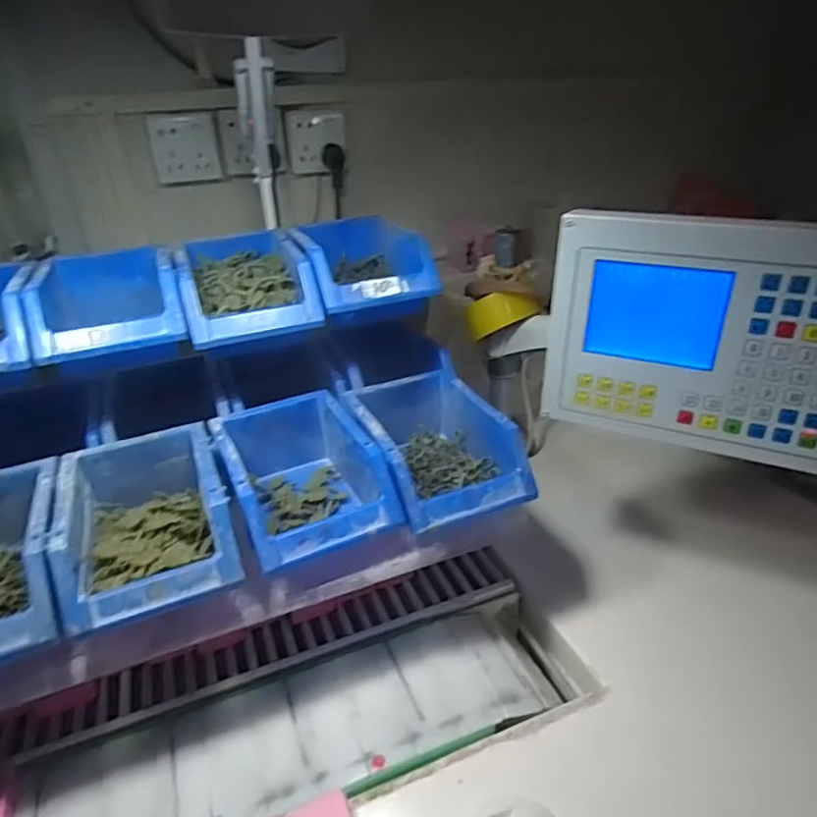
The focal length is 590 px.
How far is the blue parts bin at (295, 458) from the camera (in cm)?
53.7
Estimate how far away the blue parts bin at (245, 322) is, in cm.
62.5
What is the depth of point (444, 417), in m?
0.529
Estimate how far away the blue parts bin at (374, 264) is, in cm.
64.7
